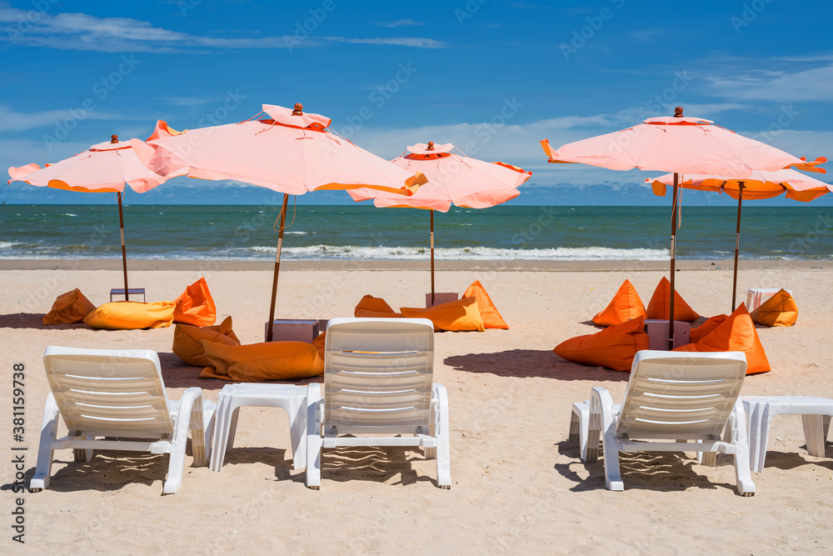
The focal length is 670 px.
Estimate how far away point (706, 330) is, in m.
6.562
